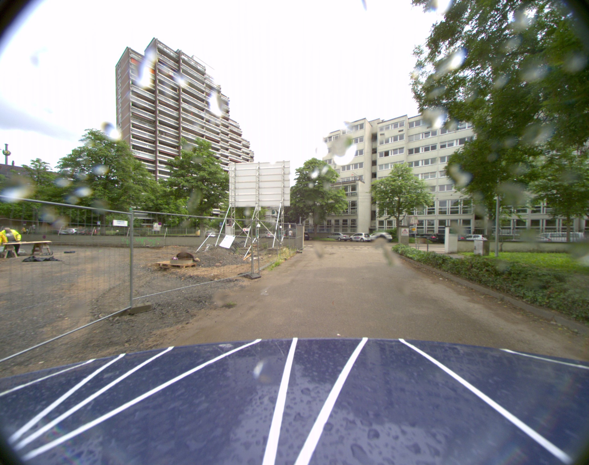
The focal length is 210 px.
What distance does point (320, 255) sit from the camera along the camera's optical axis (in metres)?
13.7

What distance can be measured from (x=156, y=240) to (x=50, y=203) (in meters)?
13.7

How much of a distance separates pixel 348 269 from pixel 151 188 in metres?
30.6

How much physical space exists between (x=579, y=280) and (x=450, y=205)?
129ft

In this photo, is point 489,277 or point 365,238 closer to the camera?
point 489,277

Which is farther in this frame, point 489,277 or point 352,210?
point 352,210

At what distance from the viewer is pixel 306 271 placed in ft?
28.2

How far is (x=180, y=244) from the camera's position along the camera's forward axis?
1797 centimetres

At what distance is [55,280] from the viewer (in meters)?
7.02

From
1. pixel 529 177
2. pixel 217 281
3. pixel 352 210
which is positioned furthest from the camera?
pixel 352 210

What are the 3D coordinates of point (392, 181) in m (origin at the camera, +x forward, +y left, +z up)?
(31.04, -14.49, 8.04)

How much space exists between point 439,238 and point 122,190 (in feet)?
142

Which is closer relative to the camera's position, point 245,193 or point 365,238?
point 245,193

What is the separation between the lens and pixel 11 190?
3045 cm

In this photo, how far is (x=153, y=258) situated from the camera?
11811 mm

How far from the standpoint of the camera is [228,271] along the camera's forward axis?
8.36 m

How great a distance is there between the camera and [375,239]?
1331 inches

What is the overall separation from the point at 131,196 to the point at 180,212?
1931cm

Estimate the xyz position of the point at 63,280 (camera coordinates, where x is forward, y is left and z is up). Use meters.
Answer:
(6.96, 7.82, -1.56)

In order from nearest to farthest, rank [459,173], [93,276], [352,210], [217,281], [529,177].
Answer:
[459,173] → [217,281] → [93,276] → [529,177] → [352,210]

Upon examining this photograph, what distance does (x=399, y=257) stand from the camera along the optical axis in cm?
1176

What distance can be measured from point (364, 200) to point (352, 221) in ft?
24.8

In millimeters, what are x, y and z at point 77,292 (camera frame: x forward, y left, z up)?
(5862, 6175, -1620)
